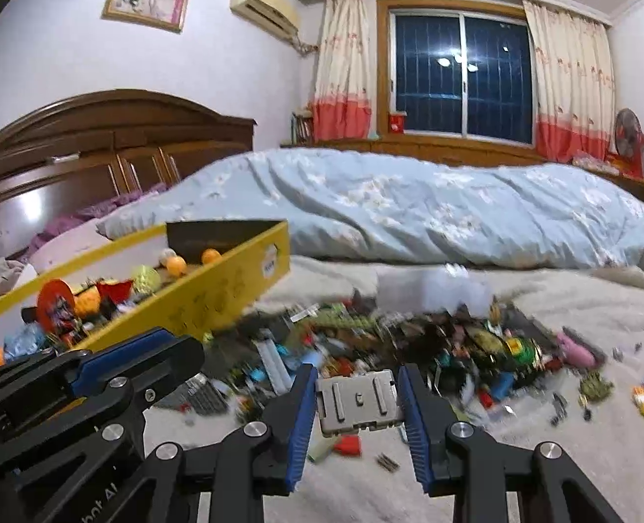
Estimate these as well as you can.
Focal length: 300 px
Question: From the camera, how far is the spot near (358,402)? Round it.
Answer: 4 in

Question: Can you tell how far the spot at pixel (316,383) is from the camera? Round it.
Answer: 4 in

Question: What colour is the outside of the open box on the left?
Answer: The outside of the box is yellow.

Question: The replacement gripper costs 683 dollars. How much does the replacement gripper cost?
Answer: 683 dollars

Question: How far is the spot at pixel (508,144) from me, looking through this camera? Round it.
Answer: 84 in

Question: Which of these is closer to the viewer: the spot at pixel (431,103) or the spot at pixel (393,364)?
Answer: The spot at pixel (393,364)

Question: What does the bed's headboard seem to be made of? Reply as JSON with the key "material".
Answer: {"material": "wood"}

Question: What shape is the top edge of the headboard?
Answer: A curved arch

